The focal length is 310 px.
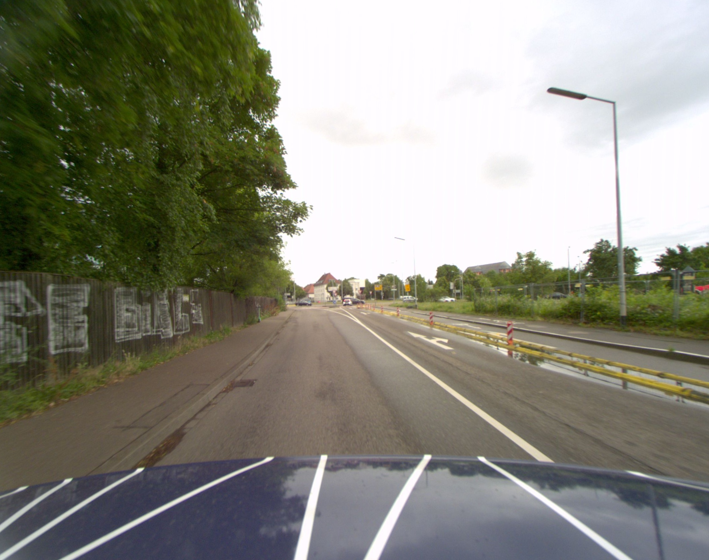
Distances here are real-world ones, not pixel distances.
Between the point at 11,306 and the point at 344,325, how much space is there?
16175mm

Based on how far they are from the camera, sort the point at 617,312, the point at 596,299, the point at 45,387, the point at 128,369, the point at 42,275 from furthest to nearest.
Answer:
the point at 596,299
the point at 617,312
the point at 128,369
the point at 42,275
the point at 45,387

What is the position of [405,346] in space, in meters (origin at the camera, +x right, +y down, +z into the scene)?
(1.65, 2.28, 10.43)

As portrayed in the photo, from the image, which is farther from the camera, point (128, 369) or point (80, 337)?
point (128, 369)

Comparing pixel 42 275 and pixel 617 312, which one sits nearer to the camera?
pixel 42 275

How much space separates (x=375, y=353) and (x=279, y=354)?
3.05 meters

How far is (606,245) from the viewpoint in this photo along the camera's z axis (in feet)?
191

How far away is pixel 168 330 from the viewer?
27.7 feet

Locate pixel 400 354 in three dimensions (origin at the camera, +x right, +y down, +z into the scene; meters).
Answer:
(1.29, 2.20, 9.04)

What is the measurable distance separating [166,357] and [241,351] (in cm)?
224

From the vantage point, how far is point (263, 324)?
2050cm

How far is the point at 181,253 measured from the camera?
24.6 feet

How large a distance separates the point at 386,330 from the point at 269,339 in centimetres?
591

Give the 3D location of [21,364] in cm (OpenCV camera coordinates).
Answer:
(-443, 111, 357)

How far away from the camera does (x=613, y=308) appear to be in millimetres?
13122

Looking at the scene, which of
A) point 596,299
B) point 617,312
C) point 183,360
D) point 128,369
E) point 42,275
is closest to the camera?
point 42,275

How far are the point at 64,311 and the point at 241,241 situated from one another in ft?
16.3

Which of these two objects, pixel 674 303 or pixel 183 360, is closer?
pixel 183 360

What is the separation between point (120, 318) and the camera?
639cm

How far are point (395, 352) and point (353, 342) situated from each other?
2670mm

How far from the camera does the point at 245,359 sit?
26.7ft

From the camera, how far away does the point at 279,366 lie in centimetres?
766

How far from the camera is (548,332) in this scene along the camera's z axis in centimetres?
1324
